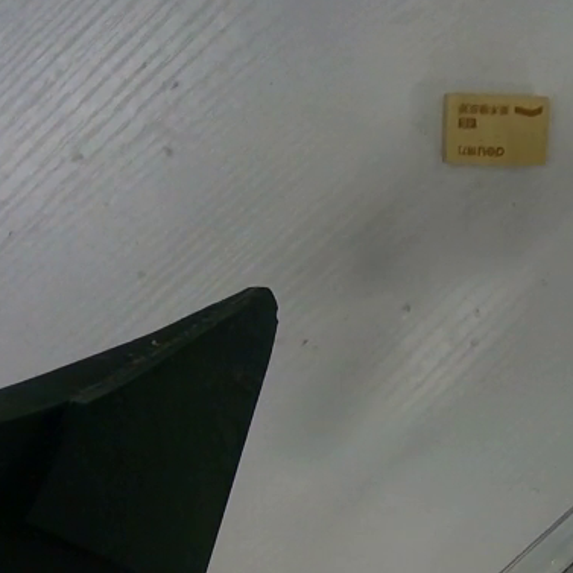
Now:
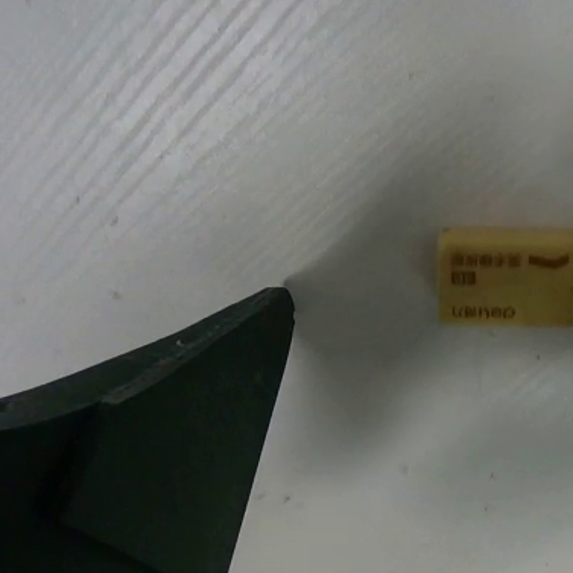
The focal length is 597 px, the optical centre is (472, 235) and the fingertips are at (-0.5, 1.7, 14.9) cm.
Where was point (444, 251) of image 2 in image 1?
[450, 105]
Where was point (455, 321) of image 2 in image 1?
[459, 159]
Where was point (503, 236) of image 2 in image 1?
[494, 94]
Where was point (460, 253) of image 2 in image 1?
[465, 103]
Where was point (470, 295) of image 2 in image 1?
[472, 137]
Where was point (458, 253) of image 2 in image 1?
[463, 103]
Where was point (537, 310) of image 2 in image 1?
[519, 150]
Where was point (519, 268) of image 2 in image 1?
[507, 115]
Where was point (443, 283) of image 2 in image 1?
[449, 130]
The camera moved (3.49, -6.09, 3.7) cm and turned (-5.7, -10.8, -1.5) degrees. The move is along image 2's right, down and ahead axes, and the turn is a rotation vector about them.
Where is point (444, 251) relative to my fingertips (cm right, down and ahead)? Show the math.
Match in image 1: (450, 105)
Lens distortion: small
Corrected for the turn = (450, 105) rotated by (5.7, 10.8, 1.5) degrees = (569, 40)
Shift in y = 40 − 251 = -211 px
Pixels from centre = 40 − 235 = -195 px
Depth = (focal length × move down − pixels from centre × move ahead) / shift = (597 × (-6.09) − (-195) × 3.7) / (-211) = (-3635.73 − (-721.5)) / (-211) = -2914.23 / (-211) = 13.8 cm
Right of the camera = (x − centre x) × depth / focal length = (444 − 472) × 13.8 / 597 = -0.6 cm
Down from the camera = (y − centre y) × depth / focal length = (251 − 235) × 13.8 / 597 = 0.4 cm
From the fingertips = (right, down, depth) − fingertips = (-0.6, 0.4, 13.8) − (-0.5, 1.7, 14.9) = (-0.1, -1.3, -1.1) cm
Between the fingers? maybe
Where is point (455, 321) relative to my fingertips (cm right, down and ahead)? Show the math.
Match in image 1: (459, 159)
Lens distortion: small
Corrected for the turn = (459, 159) rotated by (5.7, 10.8, 1.5) degrees = (576, 97)
Shift in y = 97 − 321 = -224 px
Pixels from centre = 97 − 235 = -138 px
Depth = (focal length × move down − pixels from centre × move ahead) / shift = (597 × (-6.09) − (-138) × 3.7) / (-224) = (-3635.73 − (-510.6)) / (-224) = -3125.13 / (-224) = 14.0 cm
Right of the camera = (x − centre x) × depth / focal length = (455 − 472) × 14.0 / 597 = -0.4 cm
Down from the camera = (y − centre y) × depth / focal length = (321 − 235) × 14.0 / 597 = 2.0 cm
From the fingertips = (right, down, depth) − fingertips = (-0.4, 2.0, 14.0) − (-0.5, 1.7, 14.9) = (0.1, 0.3, -0.9) cm
Between the fingers? yes
